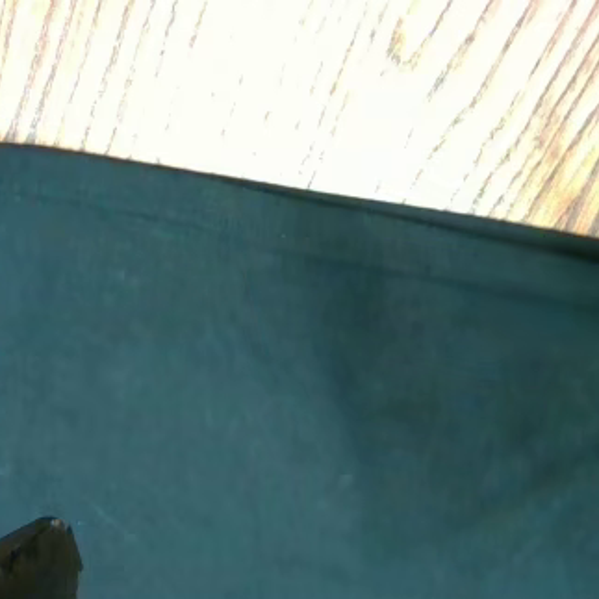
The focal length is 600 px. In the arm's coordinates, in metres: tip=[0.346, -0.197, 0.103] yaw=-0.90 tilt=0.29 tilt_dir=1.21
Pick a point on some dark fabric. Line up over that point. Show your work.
Dark fabric: pixel (358, 410)
Spot straight below the gripper: (408, 378)
Offset right in the image ≈ -0.016 m
Offset up in the image ≈ -0.013 m
Image right, in the arm's axes = (cos(yaw), sin(yaw)) = (cos(-0.90), sin(-0.90)) = (0.622, -0.783)
Image up, in the arm's axes = (-sin(yaw), cos(yaw)) = (0.783, 0.622)
Move = offset right × image right + offset up × image up = -0.016 × (0.622, -0.783) + (-0.013) × (0.783, 0.622) = (-0.020, 0.004) m
Goal = tip + move = (0.346, -0.197) + (-0.020, 0.004) = (0.326, -0.193) m
Distance to move = √((-0.020)² + 0.004²) = 0.02040 m
Lined up before the move (within 0.02 m)? 0.02040 ≥ 0.02, so no
